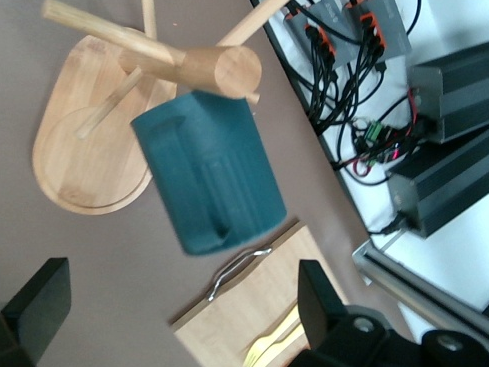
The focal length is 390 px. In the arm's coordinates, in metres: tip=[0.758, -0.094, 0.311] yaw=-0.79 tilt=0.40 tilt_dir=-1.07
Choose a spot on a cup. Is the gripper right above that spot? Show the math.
Cup: pixel (210, 181)
Spot straight below the gripper: (98, 144)
Offset right in the picture ≈ 0.035 m
Offset up in the picture ≈ 0.023 m (as if seen from straight overhead; perspective puts the point's pixel below the landing spot)
Picture right, in the arm's axes = (cos(yaw), sin(yaw)) = (cos(-0.79), sin(-0.79)) = (0.704, -0.710)
Picture up, in the arm's axes = (-sin(yaw), cos(yaw)) = (0.710, 0.704)
Move = offset right · picture right + offset up · picture up = 0.035 · (0.704, -0.710) + 0.023 · (0.710, 0.704) = (0.041, -0.009) m
Goal = tip + move = (0.758, -0.094) + (0.041, -0.009) = (0.799, -0.103) m
Distance to move = √(0.041² + (-0.009)²) = 0.042 m
Lined up (within 0.02 m)? 0.042 ≥ 0.02, so no
